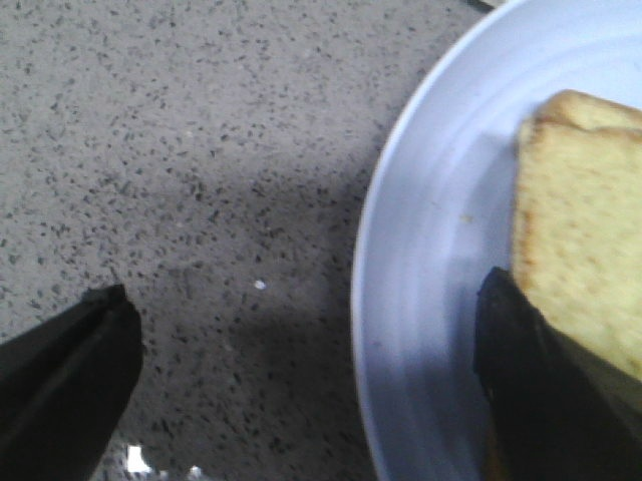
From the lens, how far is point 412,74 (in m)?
0.172

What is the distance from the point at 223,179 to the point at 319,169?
1.25 inches

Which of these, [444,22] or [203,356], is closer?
[203,356]

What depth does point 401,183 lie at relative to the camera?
135 mm

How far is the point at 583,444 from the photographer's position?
0.234 ft

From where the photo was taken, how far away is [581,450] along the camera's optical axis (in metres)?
0.072

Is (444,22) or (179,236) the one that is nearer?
(179,236)

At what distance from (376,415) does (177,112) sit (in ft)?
0.374

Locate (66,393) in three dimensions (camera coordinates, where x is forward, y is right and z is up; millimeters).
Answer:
(73, -38, -26)

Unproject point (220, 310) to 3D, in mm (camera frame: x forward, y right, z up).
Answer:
(151, -31, -28)

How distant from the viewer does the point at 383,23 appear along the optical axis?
0.176m

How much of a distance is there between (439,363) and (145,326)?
88mm

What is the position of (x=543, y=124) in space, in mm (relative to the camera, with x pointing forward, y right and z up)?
(143, 64, 27)

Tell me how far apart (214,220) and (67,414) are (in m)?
0.088

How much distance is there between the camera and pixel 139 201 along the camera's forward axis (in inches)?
6.25

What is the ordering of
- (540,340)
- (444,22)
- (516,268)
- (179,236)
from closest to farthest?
(540,340), (516,268), (179,236), (444,22)

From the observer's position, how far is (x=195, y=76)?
0.556ft

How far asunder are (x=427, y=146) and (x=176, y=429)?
0.109 meters

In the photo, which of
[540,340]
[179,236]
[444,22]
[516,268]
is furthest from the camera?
[444,22]

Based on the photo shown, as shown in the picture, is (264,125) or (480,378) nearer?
(480,378)

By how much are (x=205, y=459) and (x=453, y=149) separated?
4.58 inches

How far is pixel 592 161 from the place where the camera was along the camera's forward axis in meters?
0.139

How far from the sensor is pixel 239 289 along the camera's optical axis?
0.502 feet
